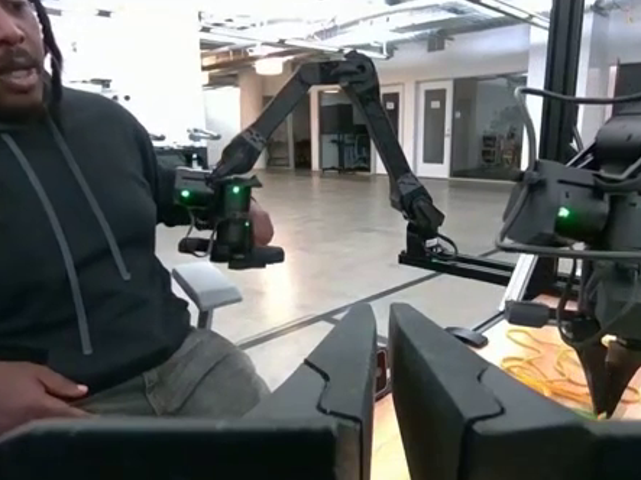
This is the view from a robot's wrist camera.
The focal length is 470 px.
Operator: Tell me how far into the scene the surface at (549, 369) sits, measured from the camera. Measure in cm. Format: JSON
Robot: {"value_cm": 51.3}
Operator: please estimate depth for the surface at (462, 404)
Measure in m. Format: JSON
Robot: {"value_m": 0.060}
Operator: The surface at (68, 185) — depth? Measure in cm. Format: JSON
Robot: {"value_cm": 54.5}
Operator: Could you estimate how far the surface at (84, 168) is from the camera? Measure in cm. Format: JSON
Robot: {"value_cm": 56.0}
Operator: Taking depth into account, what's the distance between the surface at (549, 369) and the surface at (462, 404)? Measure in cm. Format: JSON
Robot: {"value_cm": 52.8}
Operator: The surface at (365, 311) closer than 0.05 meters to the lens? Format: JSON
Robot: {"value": false}
